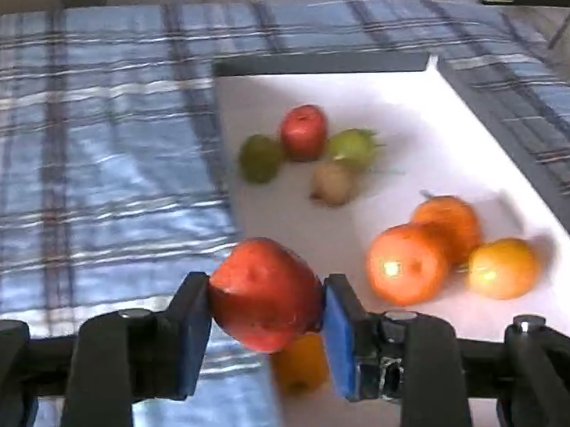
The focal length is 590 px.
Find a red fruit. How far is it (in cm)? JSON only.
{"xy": [266, 292], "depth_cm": 14.0}
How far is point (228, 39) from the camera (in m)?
0.52
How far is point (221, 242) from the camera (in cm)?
31.9
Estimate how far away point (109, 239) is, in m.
0.32
